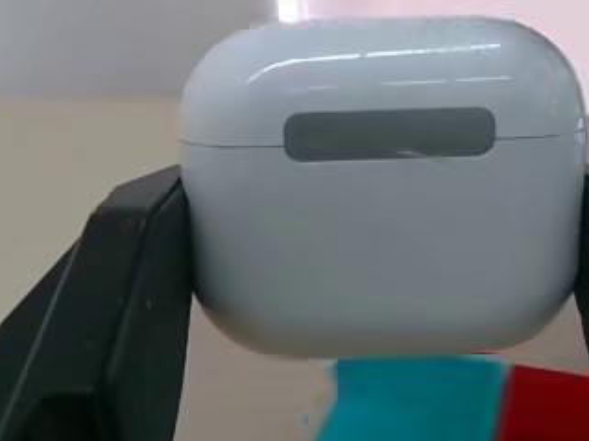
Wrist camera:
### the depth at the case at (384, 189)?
about 8.7 centimetres

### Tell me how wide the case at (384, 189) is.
about 4.8 centimetres

